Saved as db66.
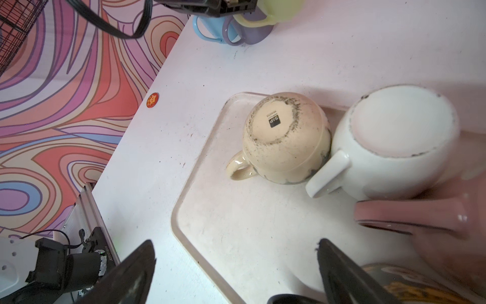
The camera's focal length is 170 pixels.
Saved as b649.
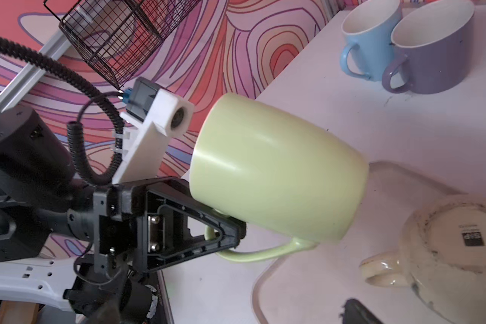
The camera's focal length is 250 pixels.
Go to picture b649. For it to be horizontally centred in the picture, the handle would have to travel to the left.
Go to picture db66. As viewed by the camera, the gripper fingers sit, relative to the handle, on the left.
